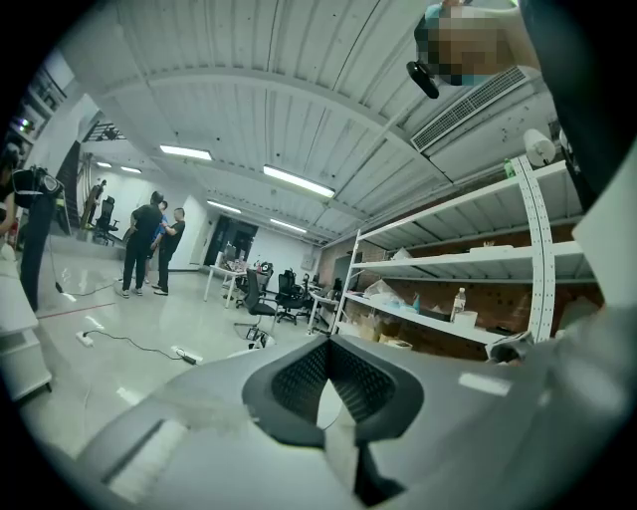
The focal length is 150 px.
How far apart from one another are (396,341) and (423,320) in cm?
43.3

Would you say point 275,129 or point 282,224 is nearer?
point 275,129

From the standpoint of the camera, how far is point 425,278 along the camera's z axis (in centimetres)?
149.3

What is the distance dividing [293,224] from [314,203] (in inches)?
53.19

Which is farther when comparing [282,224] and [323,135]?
[282,224]

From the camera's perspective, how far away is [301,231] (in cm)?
494.8

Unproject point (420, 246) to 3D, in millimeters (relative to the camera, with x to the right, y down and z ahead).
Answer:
(1223, -167, 1687)

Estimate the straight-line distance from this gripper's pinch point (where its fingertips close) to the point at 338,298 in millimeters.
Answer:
3259

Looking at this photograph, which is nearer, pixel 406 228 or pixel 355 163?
pixel 406 228

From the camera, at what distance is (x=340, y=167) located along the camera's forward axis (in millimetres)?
2121

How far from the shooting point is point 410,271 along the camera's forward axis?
140.6 cm

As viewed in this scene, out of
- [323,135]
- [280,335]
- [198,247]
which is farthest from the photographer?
[198,247]

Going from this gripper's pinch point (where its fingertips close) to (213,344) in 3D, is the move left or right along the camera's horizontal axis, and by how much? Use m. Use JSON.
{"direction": "left", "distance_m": 1.237}

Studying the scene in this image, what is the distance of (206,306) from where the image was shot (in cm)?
227.1

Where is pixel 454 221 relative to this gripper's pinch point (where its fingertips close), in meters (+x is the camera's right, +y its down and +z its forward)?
(1.108, -0.378, 0.907)

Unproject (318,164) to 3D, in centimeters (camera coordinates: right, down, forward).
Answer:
(-5.4, -150.9, 215.9)

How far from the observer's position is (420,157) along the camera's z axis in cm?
129.5

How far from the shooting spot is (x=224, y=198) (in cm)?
405.9

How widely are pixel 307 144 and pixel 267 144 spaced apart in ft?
2.153

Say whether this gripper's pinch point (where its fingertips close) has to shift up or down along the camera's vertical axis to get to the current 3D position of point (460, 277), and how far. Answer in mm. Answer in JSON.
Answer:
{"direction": "down", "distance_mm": 106}

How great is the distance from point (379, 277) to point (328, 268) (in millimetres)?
2422

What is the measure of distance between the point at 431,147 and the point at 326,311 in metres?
3.775

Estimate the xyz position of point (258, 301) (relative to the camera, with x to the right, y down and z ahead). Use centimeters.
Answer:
(-84.5, 54.7, 186.5)

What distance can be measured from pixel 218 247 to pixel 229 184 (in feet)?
8.000

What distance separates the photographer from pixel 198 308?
6.697 ft

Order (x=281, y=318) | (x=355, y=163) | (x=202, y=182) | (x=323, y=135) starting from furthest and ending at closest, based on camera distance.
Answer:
(x=202, y=182), (x=281, y=318), (x=355, y=163), (x=323, y=135)

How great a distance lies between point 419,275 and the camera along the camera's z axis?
1.449m
